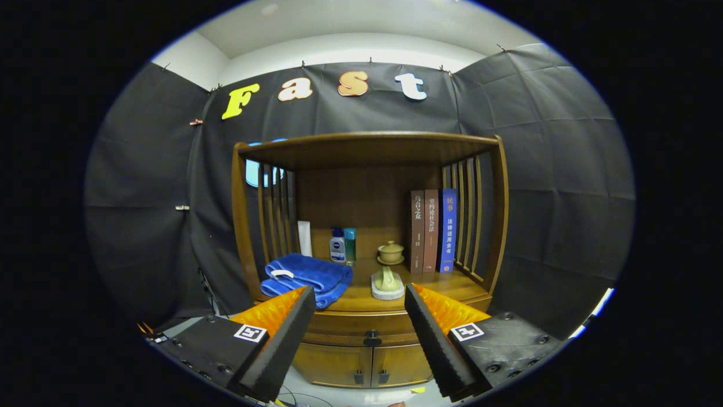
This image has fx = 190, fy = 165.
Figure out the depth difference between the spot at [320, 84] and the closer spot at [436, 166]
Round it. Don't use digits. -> thirty-six centimetres
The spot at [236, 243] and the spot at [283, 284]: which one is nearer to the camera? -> the spot at [283, 284]
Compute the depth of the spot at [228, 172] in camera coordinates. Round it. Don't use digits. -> ninety-seven centimetres
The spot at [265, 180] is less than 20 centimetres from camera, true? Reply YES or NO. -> NO
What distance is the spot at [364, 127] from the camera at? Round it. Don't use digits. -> one hundred two centimetres
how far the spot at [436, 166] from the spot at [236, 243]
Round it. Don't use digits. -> one hundred twenty-one centimetres
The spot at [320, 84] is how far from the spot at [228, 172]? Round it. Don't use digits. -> eighty-eight centimetres
